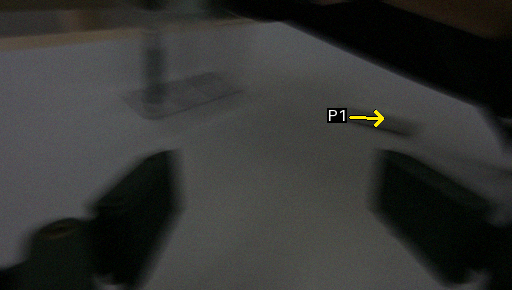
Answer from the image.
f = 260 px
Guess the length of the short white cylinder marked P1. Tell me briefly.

9.3 centimetres.

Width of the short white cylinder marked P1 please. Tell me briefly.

Around 2.3 centimetres, I'd say.

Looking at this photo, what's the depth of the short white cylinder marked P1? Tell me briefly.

It's about 31.8 centimetres away.

